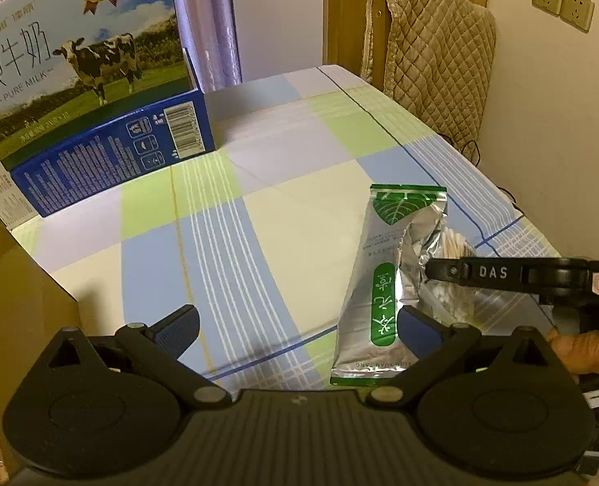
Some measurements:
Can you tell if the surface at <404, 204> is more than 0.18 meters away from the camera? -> Yep.
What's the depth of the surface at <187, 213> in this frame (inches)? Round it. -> 12 inches.
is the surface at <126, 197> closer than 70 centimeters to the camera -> Yep.
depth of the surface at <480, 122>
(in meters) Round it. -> 0.75 meters.
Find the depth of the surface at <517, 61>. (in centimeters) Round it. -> 54 centimeters.
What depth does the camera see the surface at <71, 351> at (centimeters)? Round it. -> 7 centimeters.
